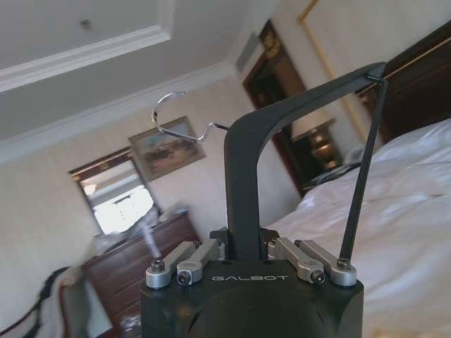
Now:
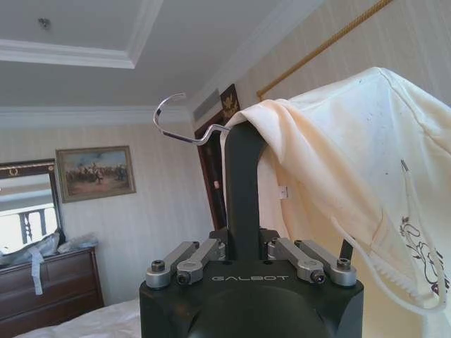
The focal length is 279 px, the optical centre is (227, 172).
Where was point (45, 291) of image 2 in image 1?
[161, 253]
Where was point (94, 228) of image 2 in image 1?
[181, 196]
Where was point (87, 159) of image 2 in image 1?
[156, 138]
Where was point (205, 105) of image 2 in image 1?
[245, 52]
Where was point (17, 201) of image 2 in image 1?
[115, 190]
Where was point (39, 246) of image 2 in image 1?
[145, 219]
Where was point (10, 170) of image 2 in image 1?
[100, 166]
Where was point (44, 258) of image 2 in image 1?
[152, 228]
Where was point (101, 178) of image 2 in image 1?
[172, 152]
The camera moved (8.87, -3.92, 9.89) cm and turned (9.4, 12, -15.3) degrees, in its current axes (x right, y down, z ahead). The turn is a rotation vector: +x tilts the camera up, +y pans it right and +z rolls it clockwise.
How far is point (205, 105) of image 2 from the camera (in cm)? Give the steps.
Same point in image 1: (245, 52)
Lens distortion: small
Without the rotation = (245, 52) rotated by (-9.4, -12, 15.3) degrees = (211, 104)
Parallax in x = 211 - 205 = 6 px, too small to triangulate
Depth by eye ≈ 366.8 cm
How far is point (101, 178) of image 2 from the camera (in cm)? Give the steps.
Same point in image 1: (172, 152)
Lens distortion: small
Without the rotation = (172, 152) rotated by (-9.4, -12, 15.3) degrees = (110, 175)
Parallax in x = 110 - 101 = 9 px, too small to triangulate
Depth by eye ≈ 332.5 cm
